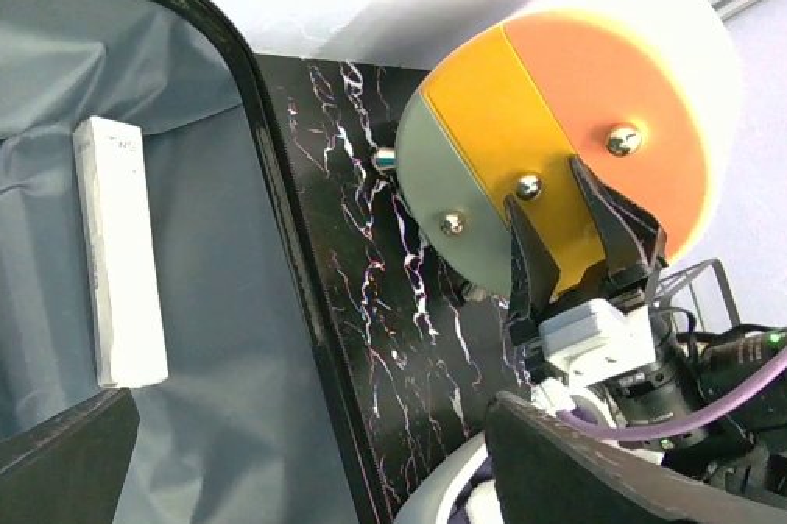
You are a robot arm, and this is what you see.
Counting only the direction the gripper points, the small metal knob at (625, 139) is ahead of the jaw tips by 27.8 centimetres.
